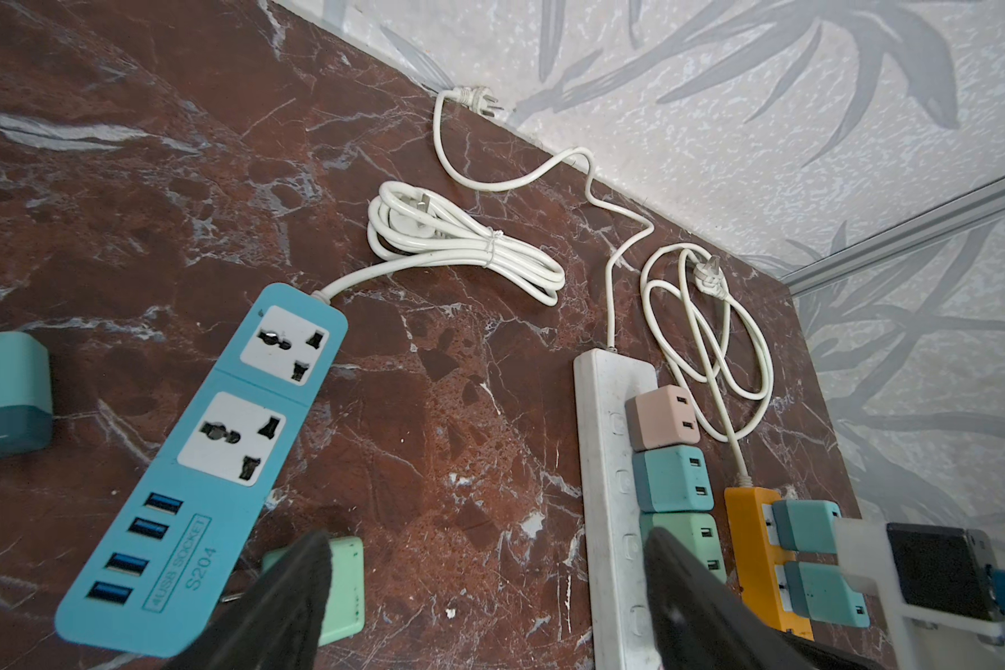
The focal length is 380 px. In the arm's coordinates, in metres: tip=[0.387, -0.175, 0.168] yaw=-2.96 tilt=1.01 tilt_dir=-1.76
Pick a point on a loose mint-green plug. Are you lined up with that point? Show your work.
Loose mint-green plug: pixel (346, 589)
Going straight down, the gripper lands at: (357, 542)
Offset right in the image ≈ -0.003 m
Offset up in the image ≈ -0.020 m
Image right, in the arm's axes = (cos(yaw), sin(yaw)) = (cos(-2.96), sin(-2.96)) = (-0.984, -0.181)
Image up, in the arm's axes = (-sin(yaw), cos(yaw)) = (0.181, -0.984)
Move = offset right · image right + offset up · image up = -0.003 · (-0.984, -0.181) + (-0.020) · (0.181, -0.984) = (-0.001, 0.020) m
New position = tip + move = (0.387, -0.175) + (-0.001, 0.020) = (0.386, -0.155) m
Length of the move = √((-0.001)² + 0.020²) = 0.02002 m
Lined up (within 0.02 m)? 0.02002 ≥ 0.02, so no
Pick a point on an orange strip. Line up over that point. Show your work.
Orange strip: pixel (755, 555)
Going straight down, the gripper lands at: (357, 542)
Offset right in the image ≈ 0.372 m
Offset up in the image ≈ -0.018 m
Image right, in the arm's axes = (cos(yaw), sin(yaw)) = (cos(-2.96), sin(-2.96)) = (-0.984, -0.181)
Image up, in the arm's axes = (-sin(yaw), cos(yaw)) = (0.181, -0.984)
Move = offset right · image right + offset up · image up = 0.372 · (-0.984, -0.181) + (-0.018) · (0.181, -0.984) = (-0.369, -0.050) m
New position = tip + move = (0.387, -0.175) + (-0.369, -0.050) = (0.018, -0.225) m
Length of the move = √((-0.369)² + (-0.050)²) = 0.372 m
Lined up before moving (within 0.02 m)? 0.372 ≥ 0.02, so no
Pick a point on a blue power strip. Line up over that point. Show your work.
Blue power strip: pixel (213, 456)
Going straight down, the gripper lands at: (357, 542)
Offset right in the image ≈ -0.071 m
Offset up in the image ≈ 0.034 m
Image right, in the arm's axes = (cos(yaw), sin(yaw)) = (cos(-2.96), sin(-2.96)) = (-0.984, -0.181)
Image up, in the arm's axes = (-sin(yaw), cos(yaw)) = (0.181, -0.984)
Move = offset right · image right + offset up · image up = -0.071 · (-0.984, -0.181) + 0.034 · (0.181, -0.984) = (0.076, -0.021) m
New position = tip + move = (0.387, -0.175) + (0.076, -0.021) = (0.463, -0.196) m
Length of the move = √(0.076² + (-0.021)²) = 0.079 m
Lined up before moving (within 0.02 m)? 0.079 ≥ 0.02, so no
